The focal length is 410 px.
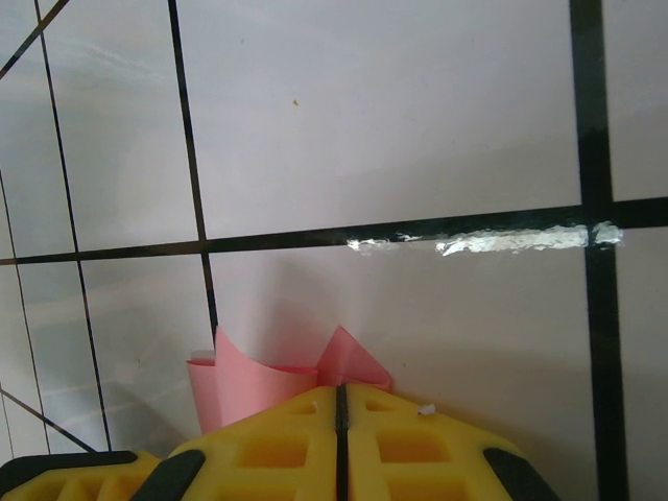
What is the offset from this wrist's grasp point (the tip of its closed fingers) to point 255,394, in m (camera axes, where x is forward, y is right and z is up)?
(0.017, -0.023, -0.003)

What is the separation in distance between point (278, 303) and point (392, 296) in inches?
1.35

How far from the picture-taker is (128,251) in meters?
0.153

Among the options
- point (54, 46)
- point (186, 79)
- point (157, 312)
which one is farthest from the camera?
point (54, 46)

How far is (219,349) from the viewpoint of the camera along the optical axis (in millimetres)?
124

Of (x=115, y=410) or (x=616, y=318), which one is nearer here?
(x=616, y=318)

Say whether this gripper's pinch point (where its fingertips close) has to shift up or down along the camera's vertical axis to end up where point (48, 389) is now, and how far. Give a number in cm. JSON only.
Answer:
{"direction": "down", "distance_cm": 4.6}

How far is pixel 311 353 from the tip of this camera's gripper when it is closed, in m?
0.015

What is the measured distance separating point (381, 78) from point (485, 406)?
6.4 centimetres

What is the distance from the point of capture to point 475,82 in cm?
6.8

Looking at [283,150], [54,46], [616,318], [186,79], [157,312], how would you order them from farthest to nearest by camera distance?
[54,46] → [157,312] → [186,79] → [283,150] → [616,318]

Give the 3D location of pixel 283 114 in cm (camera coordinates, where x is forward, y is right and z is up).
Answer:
(9.5, -1.2, 3.3)

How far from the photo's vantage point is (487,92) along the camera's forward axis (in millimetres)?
67

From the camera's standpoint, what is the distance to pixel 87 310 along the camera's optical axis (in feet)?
0.615

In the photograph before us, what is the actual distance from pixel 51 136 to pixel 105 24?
72 millimetres

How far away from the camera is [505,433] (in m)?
0.073

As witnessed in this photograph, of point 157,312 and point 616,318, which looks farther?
point 157,312

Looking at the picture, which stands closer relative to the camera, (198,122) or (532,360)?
(532,360)

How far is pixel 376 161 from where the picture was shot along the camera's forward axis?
82 millimetres

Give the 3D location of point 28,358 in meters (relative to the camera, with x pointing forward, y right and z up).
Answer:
(0.259, -0.193, -0.066)

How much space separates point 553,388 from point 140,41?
0.478 feet

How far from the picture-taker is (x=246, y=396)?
0.371 feet

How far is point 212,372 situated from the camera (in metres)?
0.127

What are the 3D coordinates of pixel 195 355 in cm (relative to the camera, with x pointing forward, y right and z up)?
(13.4, -4.5, -3.3)

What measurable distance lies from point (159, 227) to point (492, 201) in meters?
0.109

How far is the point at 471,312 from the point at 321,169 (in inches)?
1.70

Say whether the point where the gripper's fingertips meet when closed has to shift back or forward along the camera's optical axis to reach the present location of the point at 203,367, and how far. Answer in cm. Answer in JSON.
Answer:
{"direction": "forward", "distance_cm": 3.6}
